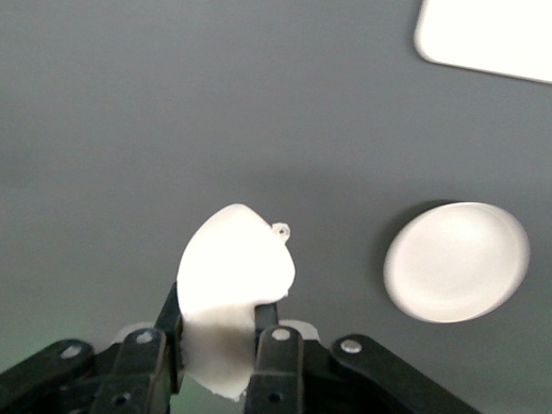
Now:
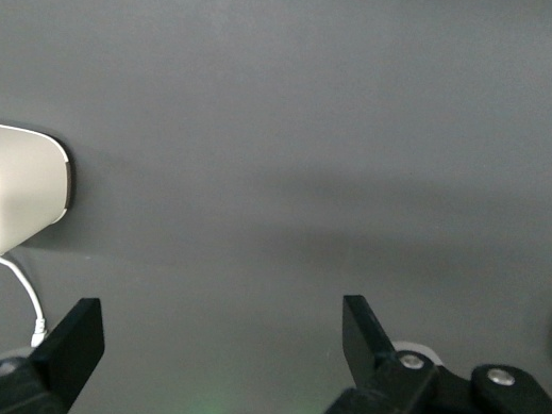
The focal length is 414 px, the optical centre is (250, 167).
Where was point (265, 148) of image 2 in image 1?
[92, 61]
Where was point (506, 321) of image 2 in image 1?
[331, 246]
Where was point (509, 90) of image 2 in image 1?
[331, 14]
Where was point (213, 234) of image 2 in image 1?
[42, 151]
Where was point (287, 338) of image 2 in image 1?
[124, 261]
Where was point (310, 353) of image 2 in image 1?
[146, 277]
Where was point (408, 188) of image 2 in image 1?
[237, 110]
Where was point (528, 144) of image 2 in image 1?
[349, 70]
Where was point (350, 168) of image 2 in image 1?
[179, 86]
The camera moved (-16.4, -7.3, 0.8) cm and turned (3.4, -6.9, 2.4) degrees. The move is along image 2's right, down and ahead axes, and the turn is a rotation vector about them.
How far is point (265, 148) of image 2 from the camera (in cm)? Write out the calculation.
In image 1: (92, 61)
Lens distortion: small
Corrected for the turn = (92, 61) rotated by (-3.4, 6.9, -2.4) degrees = (145, 96)
Shift in x = 145 − 265 = -120 px
Pixels from centre = 145 − 250 = -105 px
Depth = (focal length × move right − pixels from centre × move ahead) ÷ shift = (414 × (-16.4) − (-105) × 0.8) ÷ (-120) = (-6789.6 − (-84)) ÷ (-120) = -6705.6 ÷ (-120) = 55.9 cm
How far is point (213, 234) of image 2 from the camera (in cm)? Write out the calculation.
In image 1: (42, 151)
Lens distortion: small
Corrected for the turn = (42, 151) rotated by (-3.4, 6.9, -2.4) degrees = (101, 183)
Shift in x = 101 − 213 = -112 px
Pixels from centre = 101 − 250 = -149 px
Depth = (focal length × move right − pixels from centre × move ahead) ÷ shift = (414 × (-16.4) − (-149) × 0.8) ÷ (-112) = (-6789.6 − (-119.2)) ÷ (-112) = -6670.4 ÷ (-112) = 59.6 cm
